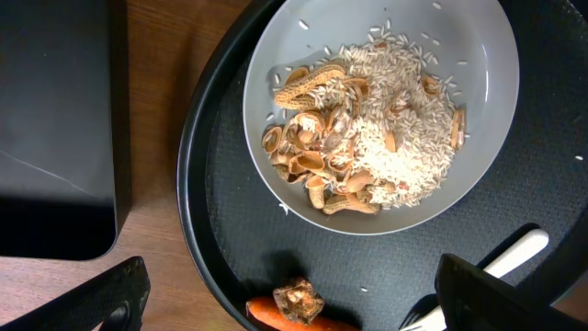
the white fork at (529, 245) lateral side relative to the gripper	Right.
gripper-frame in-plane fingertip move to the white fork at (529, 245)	Right: 21 cm, down: 11 cm.
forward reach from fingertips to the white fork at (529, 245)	14 cm.
